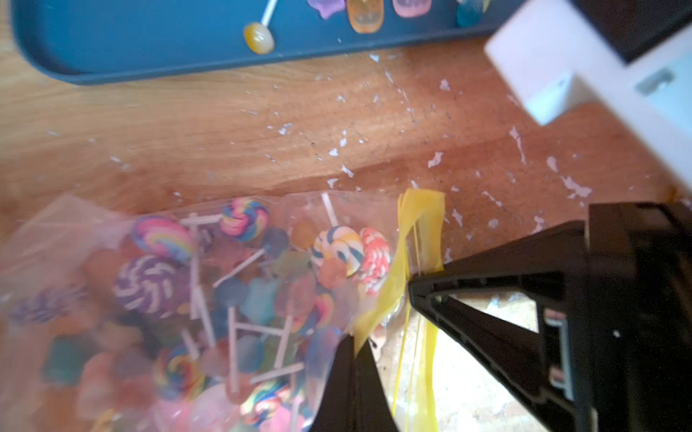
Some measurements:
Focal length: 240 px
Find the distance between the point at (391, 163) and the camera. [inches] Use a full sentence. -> The point at (391, 163) has a depth from the camera of 5.8 in.
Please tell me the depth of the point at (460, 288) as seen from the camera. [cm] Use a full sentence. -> The camera is separated from the point at (460, 288) by 11.0 cm.
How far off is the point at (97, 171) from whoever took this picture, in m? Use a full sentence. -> The point at (97, 171) sits 0.143 m from the camera.
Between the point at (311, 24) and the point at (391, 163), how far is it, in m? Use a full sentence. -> From the point at (391, 163) to the point at (311, 24) it is 0.093 m.
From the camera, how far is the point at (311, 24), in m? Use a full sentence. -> The point at (311, 24) lies at roughly 0.147 m from the camera.
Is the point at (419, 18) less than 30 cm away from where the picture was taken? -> Yes
